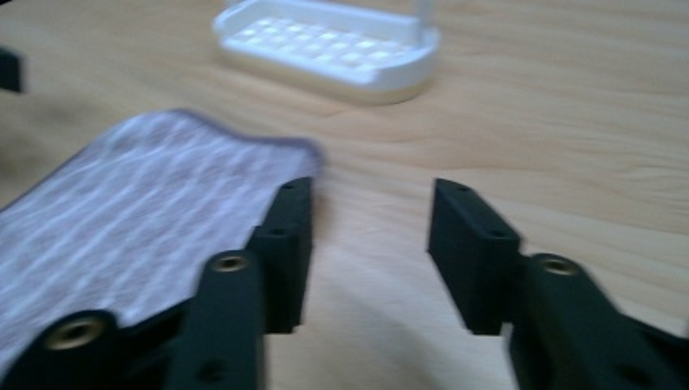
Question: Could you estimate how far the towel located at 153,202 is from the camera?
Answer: About 167 mm

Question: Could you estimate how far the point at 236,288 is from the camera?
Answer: About 62 mm

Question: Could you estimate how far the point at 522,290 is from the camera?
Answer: About 67 mm

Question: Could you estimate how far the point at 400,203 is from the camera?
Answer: About 166 mm

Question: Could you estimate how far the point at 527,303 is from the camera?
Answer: About 64 mm

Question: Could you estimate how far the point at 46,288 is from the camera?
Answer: About 145 mm

